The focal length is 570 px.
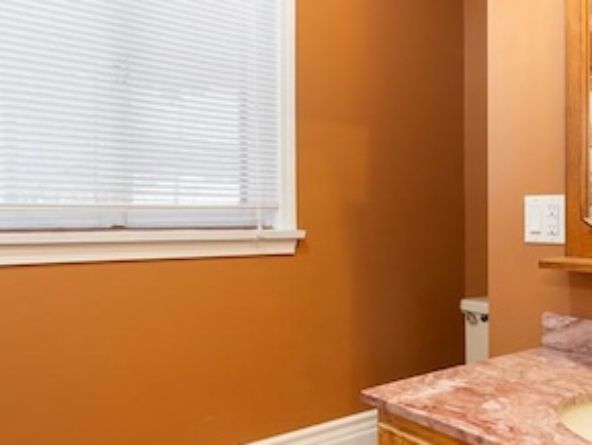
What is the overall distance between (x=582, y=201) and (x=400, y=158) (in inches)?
48.0

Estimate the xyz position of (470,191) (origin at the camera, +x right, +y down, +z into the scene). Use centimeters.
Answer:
(86, -15, 266)

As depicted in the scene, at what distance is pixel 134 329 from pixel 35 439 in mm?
392

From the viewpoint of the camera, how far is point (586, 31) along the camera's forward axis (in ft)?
4.18

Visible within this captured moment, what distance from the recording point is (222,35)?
208 cm

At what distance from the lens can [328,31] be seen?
7.43 ft

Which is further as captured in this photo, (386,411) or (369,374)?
(369,374)

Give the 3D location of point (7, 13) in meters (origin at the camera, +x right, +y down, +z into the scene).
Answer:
(-0.79, -0.59, 1.74)

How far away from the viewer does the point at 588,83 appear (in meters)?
1.28

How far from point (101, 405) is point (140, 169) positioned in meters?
0.75

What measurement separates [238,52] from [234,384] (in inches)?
47.1

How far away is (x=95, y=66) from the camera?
6.14ft

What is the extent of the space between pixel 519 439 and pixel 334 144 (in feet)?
5.28

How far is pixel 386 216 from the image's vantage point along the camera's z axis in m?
2.43

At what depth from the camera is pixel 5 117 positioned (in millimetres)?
1747

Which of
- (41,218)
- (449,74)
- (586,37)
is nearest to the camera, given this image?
(586,37)

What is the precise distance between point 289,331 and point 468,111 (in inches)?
53.3

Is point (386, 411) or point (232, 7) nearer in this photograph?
point (386, 411)

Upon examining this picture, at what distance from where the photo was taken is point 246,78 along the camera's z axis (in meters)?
2.12

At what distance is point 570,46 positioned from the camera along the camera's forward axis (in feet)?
4.27

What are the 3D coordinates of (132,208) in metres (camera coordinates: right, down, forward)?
(-0.50, -0.05, 1.92)

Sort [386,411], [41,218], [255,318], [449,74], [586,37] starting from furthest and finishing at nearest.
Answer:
[449,74]
[255,318]
[41,218]
[586,37]
[386,411]

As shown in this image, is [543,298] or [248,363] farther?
[248,363]
